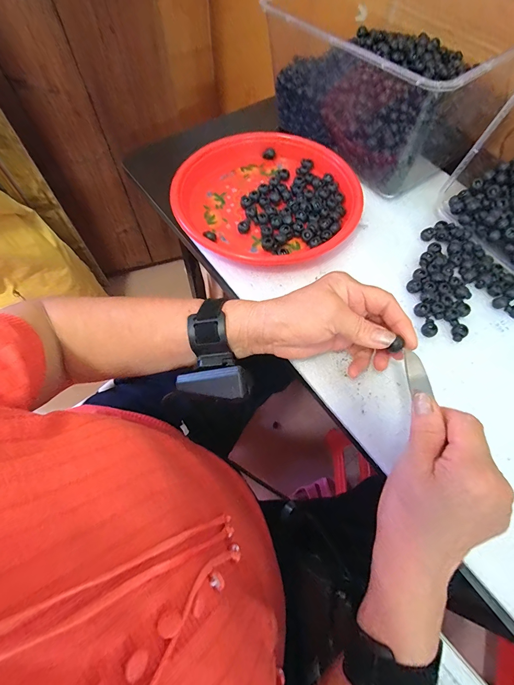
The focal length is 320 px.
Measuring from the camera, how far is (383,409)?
1.036 feet

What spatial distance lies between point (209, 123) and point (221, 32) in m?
0.675

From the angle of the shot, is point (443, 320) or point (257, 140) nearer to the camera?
point (443, 320)

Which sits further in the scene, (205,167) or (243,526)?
(205,167)

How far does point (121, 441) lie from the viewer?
0.773 feet

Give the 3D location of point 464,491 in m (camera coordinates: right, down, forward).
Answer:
(0.130, 0.093, 0.203)

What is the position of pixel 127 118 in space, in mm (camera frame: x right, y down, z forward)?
(-349, -602, 872)

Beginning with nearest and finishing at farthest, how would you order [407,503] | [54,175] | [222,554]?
[407,503] → [222,554] → [54,175]

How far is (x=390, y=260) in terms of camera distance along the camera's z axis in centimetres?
40.3

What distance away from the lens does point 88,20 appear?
69.2cm

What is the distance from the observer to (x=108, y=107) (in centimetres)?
83.8

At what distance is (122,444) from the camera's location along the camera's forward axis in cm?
23.4

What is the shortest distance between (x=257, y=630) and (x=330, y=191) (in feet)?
1.542

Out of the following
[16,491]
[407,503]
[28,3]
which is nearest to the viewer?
[16,491]

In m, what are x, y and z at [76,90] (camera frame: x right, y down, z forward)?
(-0.442, -0.617, 0.792)

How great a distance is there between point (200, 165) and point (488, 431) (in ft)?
1.547

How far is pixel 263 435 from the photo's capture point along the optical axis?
104.2 centimetres

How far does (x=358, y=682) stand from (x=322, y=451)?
0.778 meters

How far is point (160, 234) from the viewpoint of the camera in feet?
3.862

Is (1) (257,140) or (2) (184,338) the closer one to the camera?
(2) (184,338)

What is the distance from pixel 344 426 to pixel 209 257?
24.7cm

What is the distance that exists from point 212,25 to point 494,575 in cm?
137.4

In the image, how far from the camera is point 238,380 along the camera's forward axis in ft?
0.965
